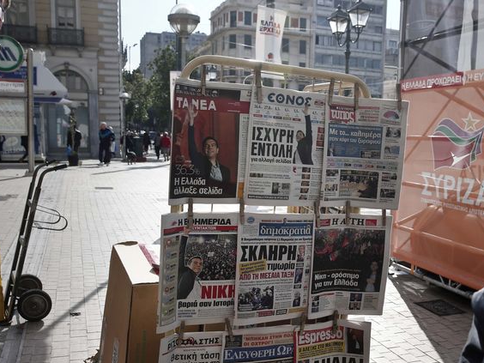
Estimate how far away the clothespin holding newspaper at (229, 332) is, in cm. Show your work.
Opposite edges: (225, 319), (227, 342)
Physical size ≈ 11.4 cm
Size in pixels = √((227 - 225)² + (342 - 319)²) = 23 px
Focal length ≈ 560 px
Distance from the camera = focal length · physical size / size in pixels = 560 · 11.4 / 23 = 277.6 cm
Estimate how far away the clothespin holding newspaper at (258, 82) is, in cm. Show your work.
Opposite edges: (257, 66), (258, 103)
Physical size ≈ 16.8 cm
Size in pixels = √((258 - 257)² + (103 - 66)²) = 37 px
Distance from the camera = focal length · physical size / size in pixels = 560 · 16.8 / 37 = 254.3 cm
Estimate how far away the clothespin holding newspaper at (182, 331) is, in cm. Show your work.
Opposite edges: (184, 322), (180, 342)
Physical size ≈ 9.8 cm
Size in pixels = √((184 - 180)² + (342 - 322)²) = 20 px
Distance from the camera = focal length · physical size / size in pixels = 560 · 9.8 / 20 = 274.4 cm
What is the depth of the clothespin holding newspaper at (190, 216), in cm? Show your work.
Opposite edges: (190, 198), (190, 230)
Physical size ≈ 14.5 cm
Size in pixels = 230 - 198 = 32 px
Distance from the camera = focal length · physical size / size in pixels = 560 · 14.5 / 32 = 253.8 cm
